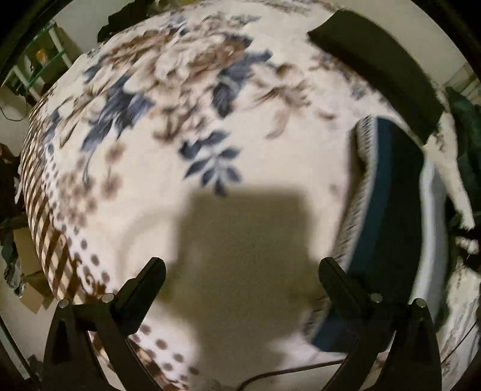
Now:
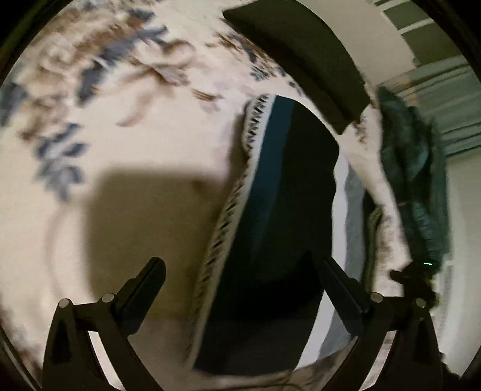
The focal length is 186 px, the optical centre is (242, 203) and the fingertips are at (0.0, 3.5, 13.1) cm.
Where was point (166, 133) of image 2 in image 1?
[305, 147]
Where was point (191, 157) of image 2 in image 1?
[325, 166]
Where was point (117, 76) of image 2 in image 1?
[248, 94]
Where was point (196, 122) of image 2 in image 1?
[324, 138]
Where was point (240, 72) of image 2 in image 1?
[343, 93]
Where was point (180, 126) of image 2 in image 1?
[314, 141]
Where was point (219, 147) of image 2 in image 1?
[343, 159]
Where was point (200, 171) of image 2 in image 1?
[333, 178]
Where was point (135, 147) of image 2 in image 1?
[282, 156]
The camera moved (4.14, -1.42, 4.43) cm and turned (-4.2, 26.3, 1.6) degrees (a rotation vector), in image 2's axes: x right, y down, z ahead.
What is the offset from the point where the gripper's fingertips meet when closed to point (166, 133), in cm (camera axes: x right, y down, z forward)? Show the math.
In image 1: (305, 147)
Lens distortion: too large to triangulate
Depth by eye ≈ 13.6 cm
Right of the camera ≈ -6.2 cm
Down from the camera ≈ -5.7 cm
Offset = (right, down, depth) - fingertips = (-6.2, -5.7, 13.6) - (0.0, 3.5, 13.1) = (-6.2, -9.2, 0.5) cm
If I closed now, would that point be between the fingertips? no
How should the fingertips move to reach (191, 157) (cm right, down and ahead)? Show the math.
In image 1: (325, 166)
Lens distortion: too large to triangulate
Depth by eye ≈ 14.5 cm
Right of the camera ≈ -4.2 cm
Down from the camera ≈ -3.7 cm
Offset = (right, down, depth) - fingertips = (-4.2, -3.7, 14.5) - (0.0, 3.5, 13.1) = (-4.2, -7.2, 1.4) cm
If I closed now, would that point be between the fingertips? no
